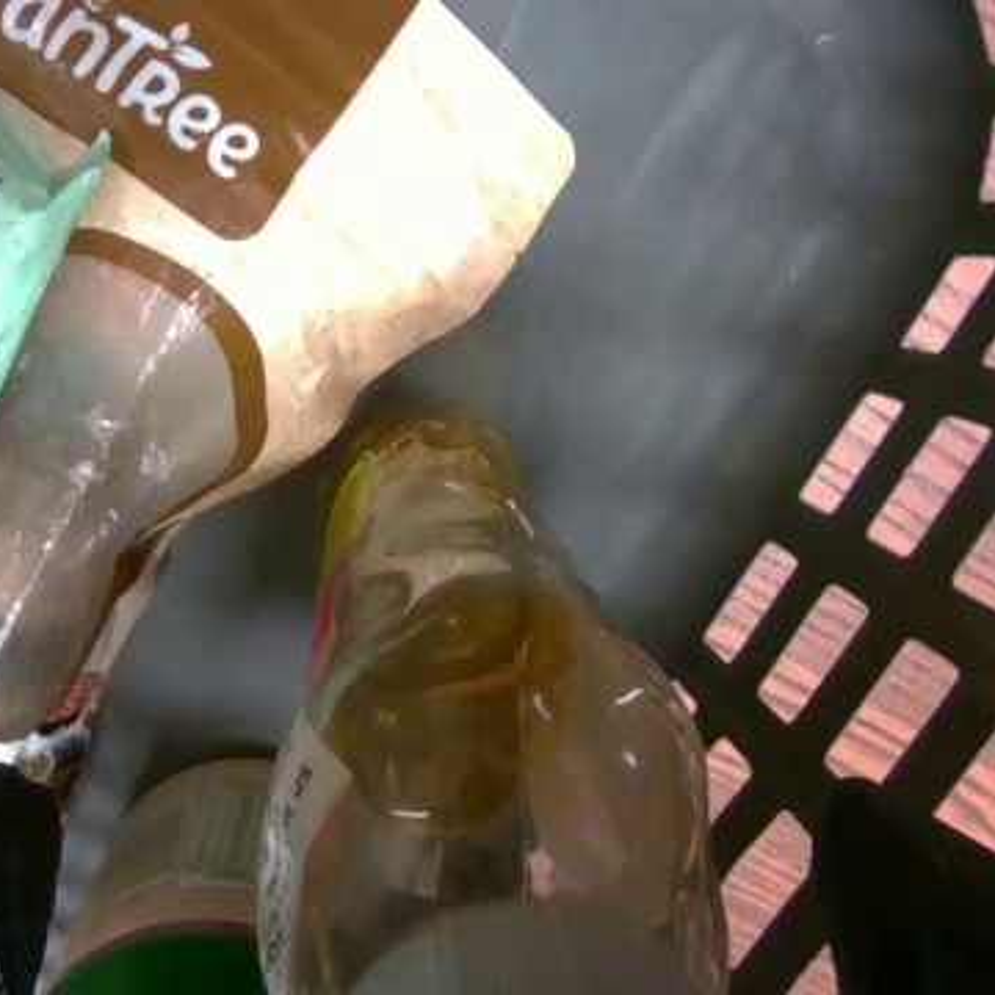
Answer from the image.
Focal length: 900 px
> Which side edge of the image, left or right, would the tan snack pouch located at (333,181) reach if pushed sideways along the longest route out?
right
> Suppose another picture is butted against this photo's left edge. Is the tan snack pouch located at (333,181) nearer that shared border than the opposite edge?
yes
